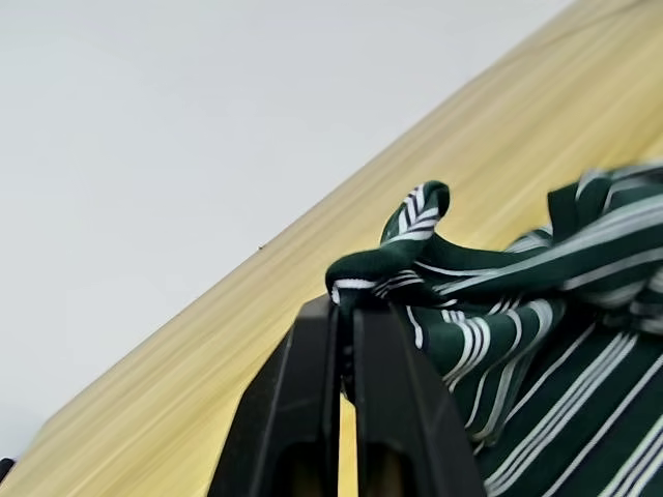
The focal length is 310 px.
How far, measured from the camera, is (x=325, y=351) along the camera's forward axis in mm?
66

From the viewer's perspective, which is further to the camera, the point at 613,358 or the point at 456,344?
the point at 613,358

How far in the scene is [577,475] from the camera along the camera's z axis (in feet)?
0.452

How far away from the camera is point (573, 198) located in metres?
0.172

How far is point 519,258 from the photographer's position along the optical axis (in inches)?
5.64

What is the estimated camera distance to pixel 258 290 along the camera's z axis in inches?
22.60

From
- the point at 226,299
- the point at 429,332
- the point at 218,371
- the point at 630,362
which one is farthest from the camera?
the point at 226,299

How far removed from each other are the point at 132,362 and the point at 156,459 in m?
0.383

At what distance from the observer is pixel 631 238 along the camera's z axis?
0.136 m

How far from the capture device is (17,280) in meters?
0.655

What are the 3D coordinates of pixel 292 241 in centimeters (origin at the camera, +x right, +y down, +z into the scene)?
(-9.8, -6.0, 69.8)

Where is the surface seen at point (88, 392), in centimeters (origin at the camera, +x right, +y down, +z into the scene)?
(-51.4, 25.8, 64.9)

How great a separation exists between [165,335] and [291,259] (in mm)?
327

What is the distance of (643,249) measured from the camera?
0.445ft

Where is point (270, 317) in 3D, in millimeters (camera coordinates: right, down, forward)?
(-97, 72, 460)

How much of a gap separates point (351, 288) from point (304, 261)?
1.576ft

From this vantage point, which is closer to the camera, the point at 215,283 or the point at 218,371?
the point at 218,371

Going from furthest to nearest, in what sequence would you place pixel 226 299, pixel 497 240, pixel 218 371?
pixel 226 299
pixel 218 371
pixel 497 240

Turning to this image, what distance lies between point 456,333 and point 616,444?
107 mm

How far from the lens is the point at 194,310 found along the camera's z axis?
0.699 m

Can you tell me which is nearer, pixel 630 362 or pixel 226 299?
pixel 630 362

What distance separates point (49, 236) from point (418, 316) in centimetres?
84.4

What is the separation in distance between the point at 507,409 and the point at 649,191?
0.393ft
